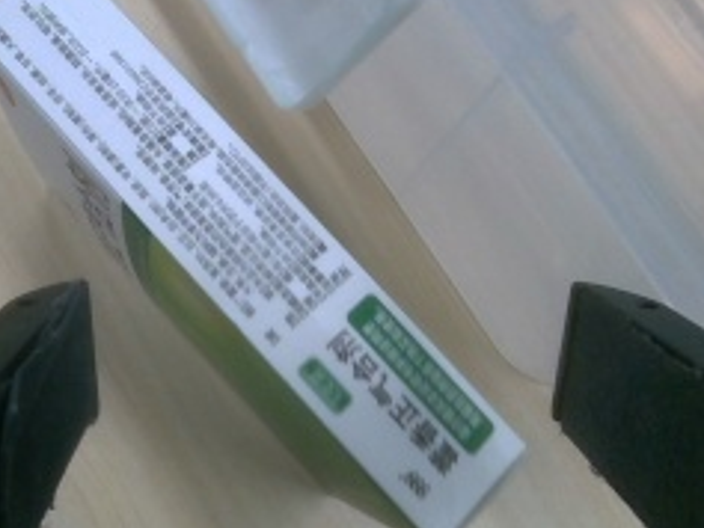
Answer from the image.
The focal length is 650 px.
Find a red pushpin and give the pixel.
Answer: Red pushpin not found
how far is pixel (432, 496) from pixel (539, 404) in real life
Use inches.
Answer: Approximately 5.1 inches
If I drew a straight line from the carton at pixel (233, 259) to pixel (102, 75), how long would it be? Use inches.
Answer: Approximately 1.7 inches
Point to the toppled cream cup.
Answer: No toppled cream cup in view
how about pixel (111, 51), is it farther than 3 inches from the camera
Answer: Yes
